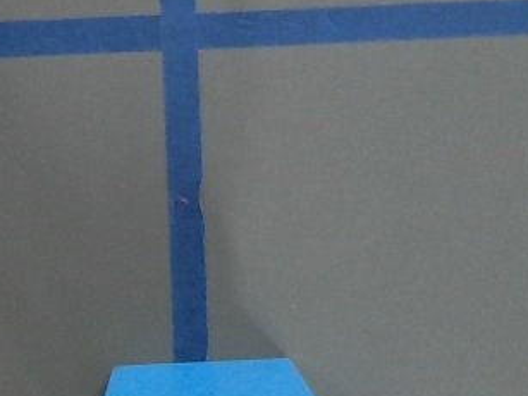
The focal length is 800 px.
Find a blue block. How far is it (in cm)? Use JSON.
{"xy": [236, 386], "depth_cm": 20.1}
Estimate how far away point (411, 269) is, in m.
0.225
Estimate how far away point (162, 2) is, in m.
0.224
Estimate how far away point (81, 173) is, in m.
0.225
